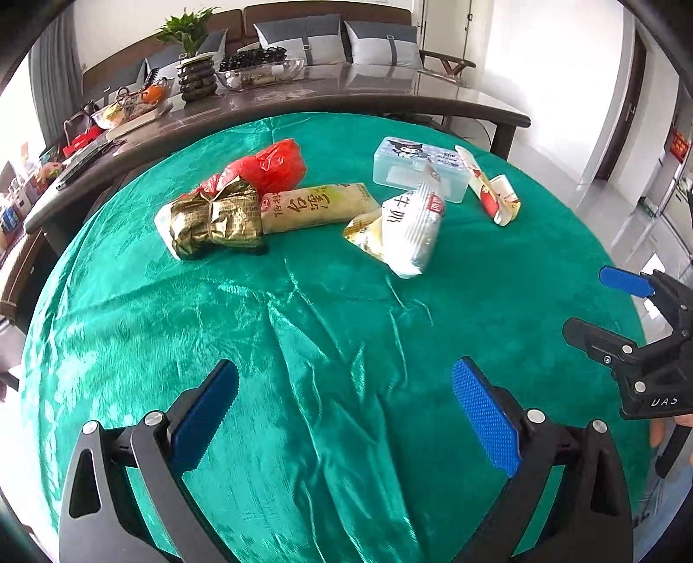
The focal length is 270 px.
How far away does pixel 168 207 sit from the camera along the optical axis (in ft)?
0.521

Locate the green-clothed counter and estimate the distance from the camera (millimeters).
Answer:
(303,347), 135 millimeters

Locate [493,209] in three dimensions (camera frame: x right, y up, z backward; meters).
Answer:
(0.131, 0.072, -0.204)

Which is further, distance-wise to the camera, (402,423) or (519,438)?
(402,423)

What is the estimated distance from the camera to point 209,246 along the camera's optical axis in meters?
0.172

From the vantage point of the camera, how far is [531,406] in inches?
4.46

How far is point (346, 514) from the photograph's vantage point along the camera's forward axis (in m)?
0.084

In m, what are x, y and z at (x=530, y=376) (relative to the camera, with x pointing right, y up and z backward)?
(0.109, -0.051, -0.124)

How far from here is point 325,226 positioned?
19.3cm

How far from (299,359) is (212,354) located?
0.164ft

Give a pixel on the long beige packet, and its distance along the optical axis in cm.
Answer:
(316, 206), 18.1 cm

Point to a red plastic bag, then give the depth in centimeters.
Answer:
[271,165], 17.2 centimeters

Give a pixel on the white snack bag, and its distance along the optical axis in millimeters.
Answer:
[412,225], 123 millimeters

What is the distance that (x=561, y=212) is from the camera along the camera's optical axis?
9.42 inches

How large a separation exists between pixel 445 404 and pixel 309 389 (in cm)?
6.8

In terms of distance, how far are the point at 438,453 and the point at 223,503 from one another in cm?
10.4

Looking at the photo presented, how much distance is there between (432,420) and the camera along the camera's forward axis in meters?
0.113

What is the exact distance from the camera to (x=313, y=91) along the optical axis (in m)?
0.405

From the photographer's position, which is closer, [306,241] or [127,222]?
[306,241]
